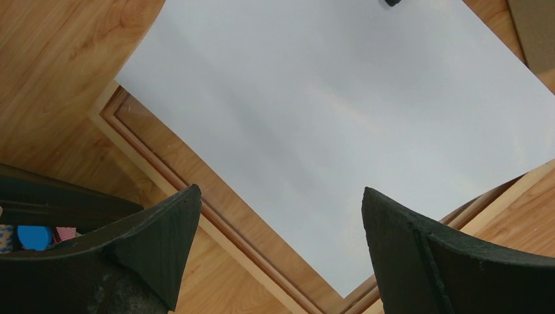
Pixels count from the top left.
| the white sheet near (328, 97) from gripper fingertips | 209 millimeters. |
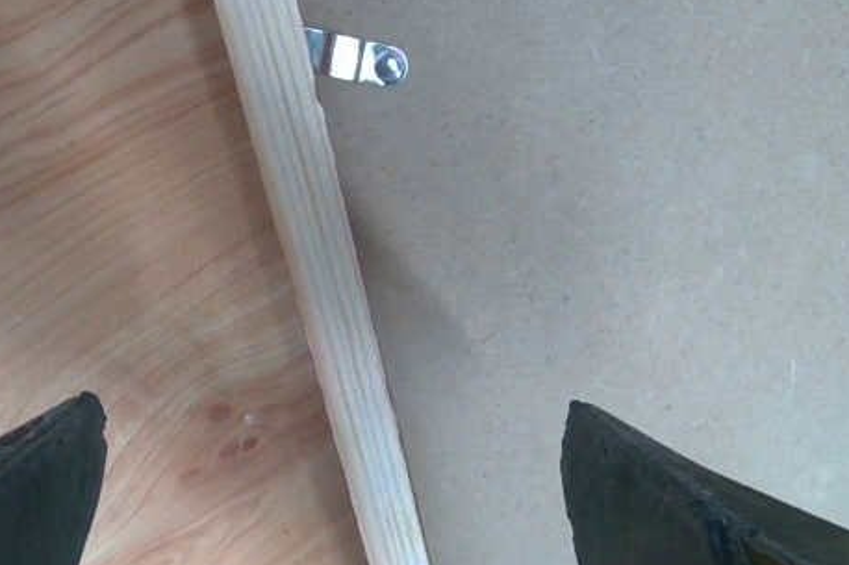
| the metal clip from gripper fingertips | 70 millimeters. |
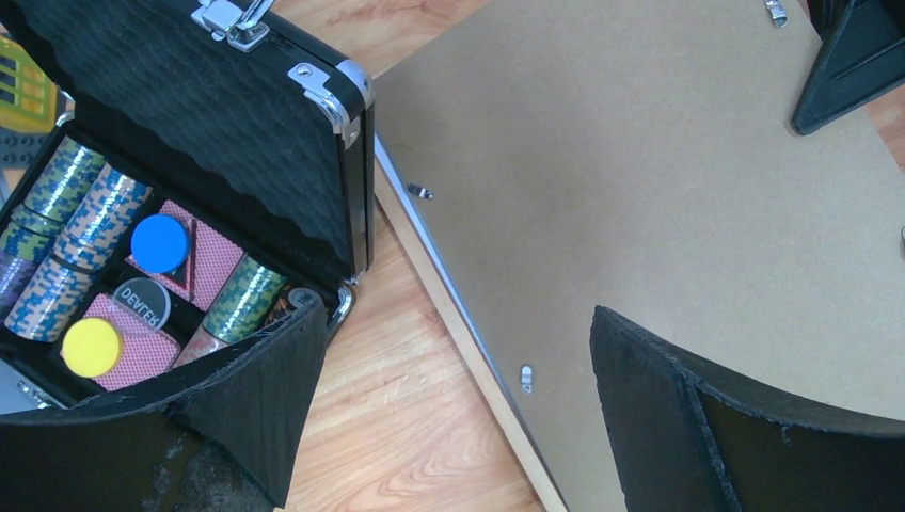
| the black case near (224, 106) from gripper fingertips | 210 millimeters. |
